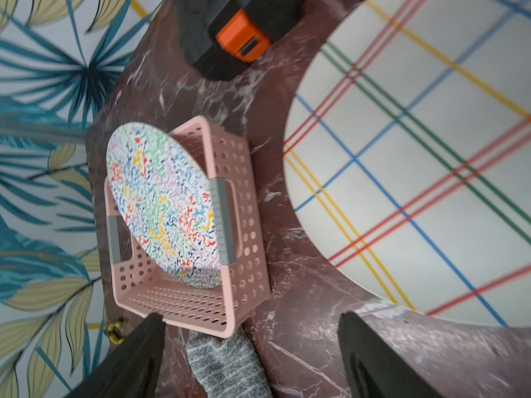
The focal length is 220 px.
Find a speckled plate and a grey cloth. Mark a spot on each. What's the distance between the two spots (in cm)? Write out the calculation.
Speckled plate: pixel (159, 184), depth ≈ 32.2 cm
Grey cloth: pixel (223, 361), depth ≈ 30.1 cm
Offset across the image ≈ 24.2 cm
Depth offset = 32.2 - 30.1 = 2.1 cm
Total distance = √(offset across the image² + depth offset²) = √(24.2² + 2.1²) = 24.3 cm
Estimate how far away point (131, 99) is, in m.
0.520
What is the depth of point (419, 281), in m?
0.180
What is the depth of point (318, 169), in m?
0.233
